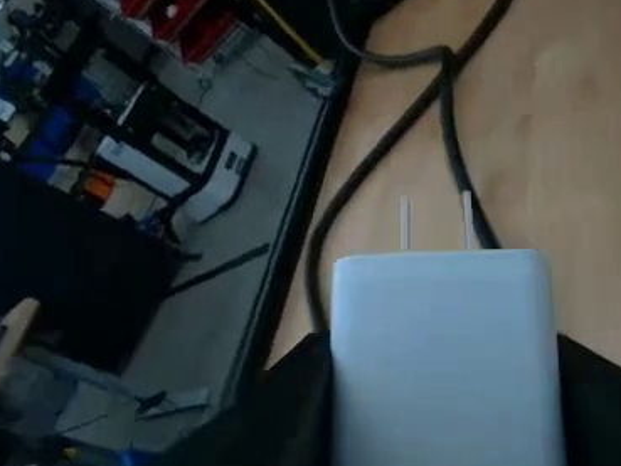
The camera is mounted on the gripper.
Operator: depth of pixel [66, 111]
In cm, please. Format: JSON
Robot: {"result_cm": 297.8}
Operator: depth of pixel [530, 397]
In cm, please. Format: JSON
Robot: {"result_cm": 8.2}
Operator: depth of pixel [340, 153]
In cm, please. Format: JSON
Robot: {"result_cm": 49.5}
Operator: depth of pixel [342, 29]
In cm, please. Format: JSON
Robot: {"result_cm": 56.9}
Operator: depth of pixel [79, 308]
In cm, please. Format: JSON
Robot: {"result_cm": 309.8}
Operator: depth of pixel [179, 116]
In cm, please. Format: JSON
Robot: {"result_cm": 335.1}
